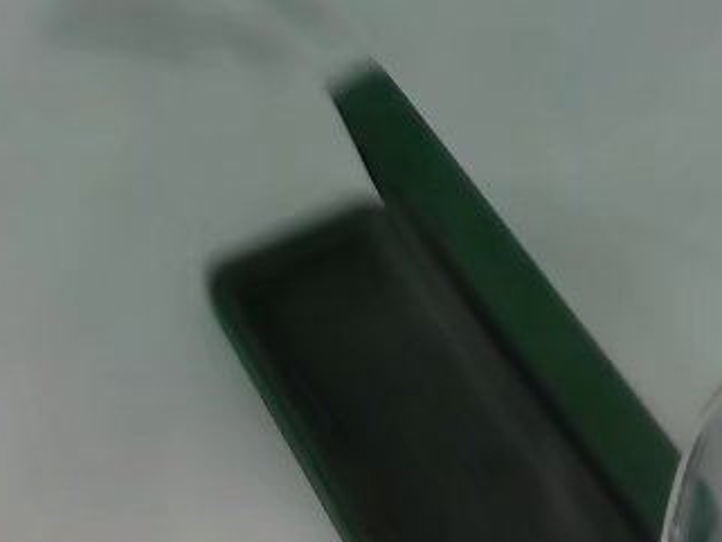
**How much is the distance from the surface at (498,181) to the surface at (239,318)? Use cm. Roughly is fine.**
11

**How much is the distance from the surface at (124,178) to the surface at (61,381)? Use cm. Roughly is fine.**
8

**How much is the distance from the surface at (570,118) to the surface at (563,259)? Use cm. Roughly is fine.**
6

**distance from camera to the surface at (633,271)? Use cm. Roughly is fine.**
45

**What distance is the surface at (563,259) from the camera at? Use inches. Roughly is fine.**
18

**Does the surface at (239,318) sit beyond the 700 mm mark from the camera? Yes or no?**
no

